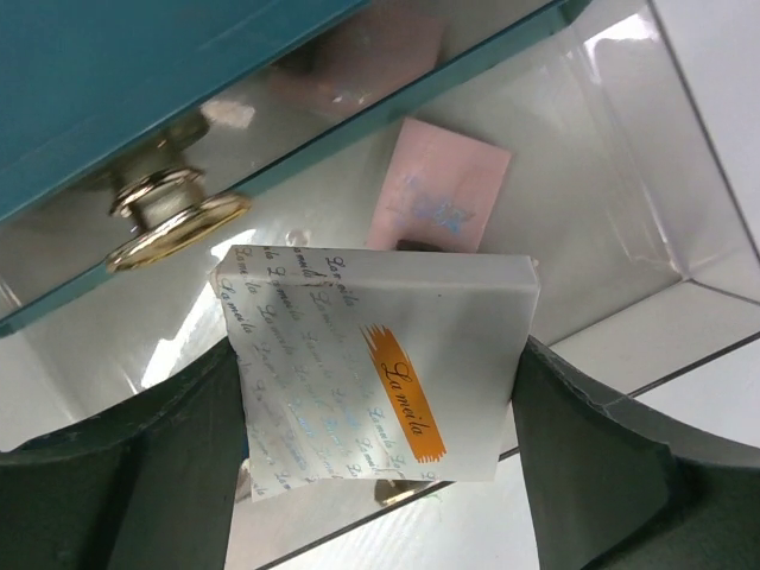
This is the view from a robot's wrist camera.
(1) how far away is the orange label at (396, 371) from the pink square at (448, 169)
Measure in m. Roughly is fine.
Solution: 0.13
(2) will need to grip the pink square at (448, 169), how wide is it
Measure in m. Roughly is fine.
Solution: 0.05
(3) In terms of distance to the camera, which is greater: the orange label at (396, 371) or the pink square at (448, 169)?
Solution: pink square
